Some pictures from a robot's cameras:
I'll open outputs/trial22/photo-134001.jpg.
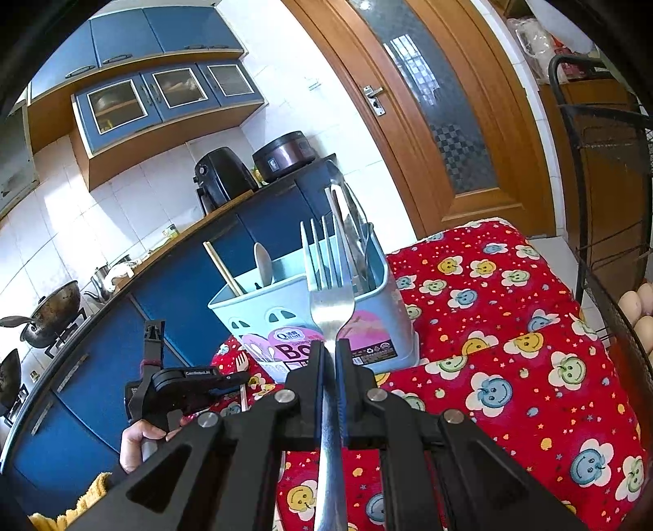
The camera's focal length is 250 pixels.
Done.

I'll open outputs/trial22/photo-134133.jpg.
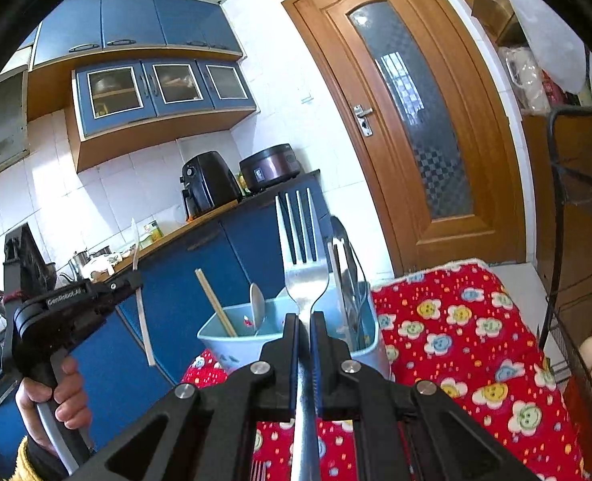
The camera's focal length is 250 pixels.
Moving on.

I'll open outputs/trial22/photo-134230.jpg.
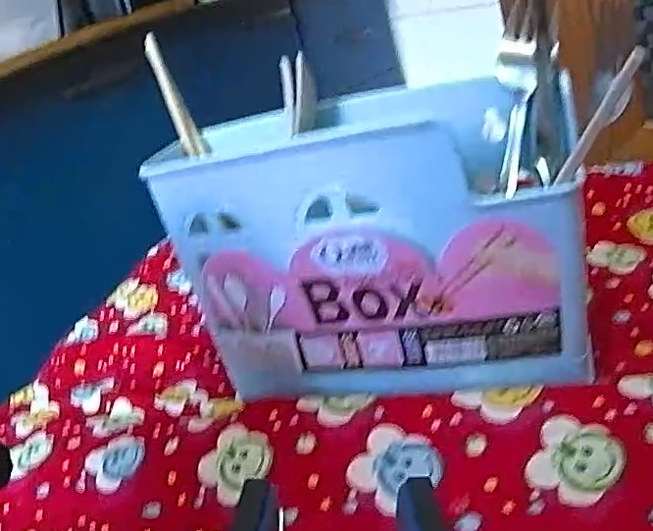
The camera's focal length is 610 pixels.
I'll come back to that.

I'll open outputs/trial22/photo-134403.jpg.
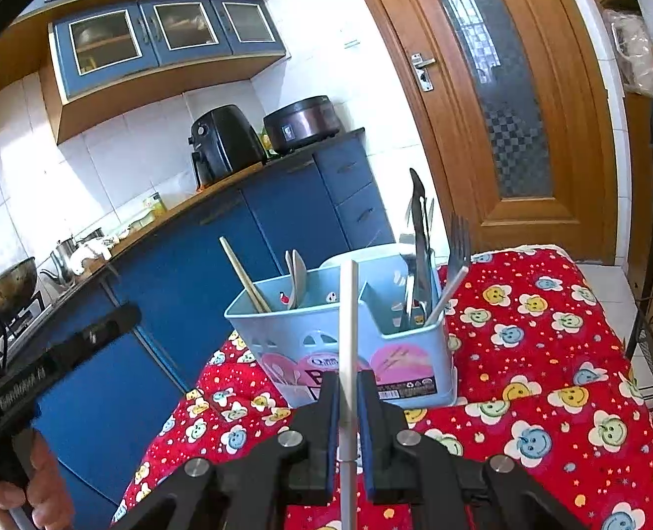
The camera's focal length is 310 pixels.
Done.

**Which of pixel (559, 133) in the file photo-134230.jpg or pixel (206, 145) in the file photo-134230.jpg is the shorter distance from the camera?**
Pixel (559, 133) in the file photo-134230.jpg

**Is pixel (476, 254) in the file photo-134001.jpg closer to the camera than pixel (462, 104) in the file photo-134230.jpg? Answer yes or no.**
No

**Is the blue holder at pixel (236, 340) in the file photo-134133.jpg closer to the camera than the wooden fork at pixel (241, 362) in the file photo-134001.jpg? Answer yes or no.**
Yes

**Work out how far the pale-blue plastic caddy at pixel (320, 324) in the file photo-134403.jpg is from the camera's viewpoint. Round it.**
~23 cm

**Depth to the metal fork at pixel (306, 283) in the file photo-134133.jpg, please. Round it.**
~14 cm

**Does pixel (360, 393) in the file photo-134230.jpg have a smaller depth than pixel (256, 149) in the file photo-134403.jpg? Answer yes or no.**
Yes

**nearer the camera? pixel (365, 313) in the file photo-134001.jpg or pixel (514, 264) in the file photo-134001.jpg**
Pixel (365, 313) in the file photo-134001.jpg

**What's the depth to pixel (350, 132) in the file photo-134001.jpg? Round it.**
~120 cm

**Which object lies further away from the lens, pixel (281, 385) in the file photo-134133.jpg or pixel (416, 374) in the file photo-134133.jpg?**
Pixel (416, 374) in the file photo-134133.jpg

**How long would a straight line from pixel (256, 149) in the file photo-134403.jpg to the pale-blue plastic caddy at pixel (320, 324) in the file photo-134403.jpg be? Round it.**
~104 cm

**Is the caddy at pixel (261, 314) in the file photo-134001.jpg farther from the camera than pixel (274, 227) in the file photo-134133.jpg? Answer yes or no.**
No

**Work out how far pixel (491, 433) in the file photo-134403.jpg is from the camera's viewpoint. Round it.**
~19 cm

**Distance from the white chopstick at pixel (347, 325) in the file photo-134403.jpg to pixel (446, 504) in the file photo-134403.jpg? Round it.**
~9 cm

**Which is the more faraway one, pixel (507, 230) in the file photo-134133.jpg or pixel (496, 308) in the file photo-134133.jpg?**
Pixel (507, 230) in the file photo-134133.jpg

